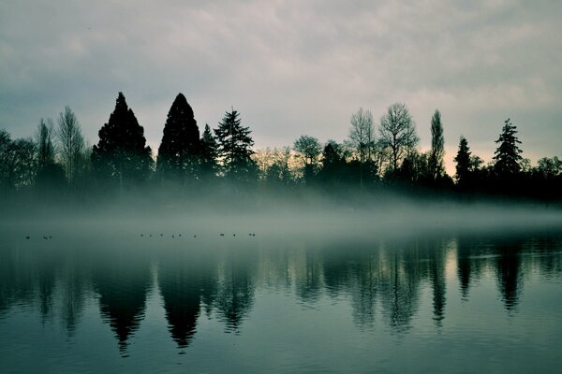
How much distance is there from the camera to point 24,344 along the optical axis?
18578 mm

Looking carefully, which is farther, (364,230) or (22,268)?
(364,230)

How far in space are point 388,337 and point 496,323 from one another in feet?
15.9

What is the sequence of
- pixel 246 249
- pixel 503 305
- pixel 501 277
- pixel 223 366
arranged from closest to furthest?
1. pixel 223 366
2. pixel 503 305
3. pixel 501 277
4. pixel 246 249

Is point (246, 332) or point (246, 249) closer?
point (246, 332)

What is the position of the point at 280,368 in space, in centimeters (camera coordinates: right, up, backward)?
(-1, -537, -1581)

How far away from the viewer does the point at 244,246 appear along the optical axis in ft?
172

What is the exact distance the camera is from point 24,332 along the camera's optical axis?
2023 cm

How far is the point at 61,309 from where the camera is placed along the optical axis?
2427cm

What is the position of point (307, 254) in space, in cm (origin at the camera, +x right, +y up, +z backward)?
(219, -558, -4409)

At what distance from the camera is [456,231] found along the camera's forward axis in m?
72.4

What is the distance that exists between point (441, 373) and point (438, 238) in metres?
46.0

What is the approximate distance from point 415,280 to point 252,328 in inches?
545

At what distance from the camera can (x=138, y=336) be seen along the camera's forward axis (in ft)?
64.3

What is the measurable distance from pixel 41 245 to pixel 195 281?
3135 centimetres

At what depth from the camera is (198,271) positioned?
35.7 meters

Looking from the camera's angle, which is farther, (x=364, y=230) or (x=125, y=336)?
(x=364, y=230)

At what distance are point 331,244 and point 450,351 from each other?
3512 cm

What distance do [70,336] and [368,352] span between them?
1087 cm

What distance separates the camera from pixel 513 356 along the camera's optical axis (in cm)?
1667

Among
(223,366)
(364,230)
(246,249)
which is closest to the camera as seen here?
(223,366)

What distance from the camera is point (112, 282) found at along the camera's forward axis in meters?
31.4

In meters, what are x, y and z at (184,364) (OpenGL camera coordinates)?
(-2.90, -5.36, -16.22)
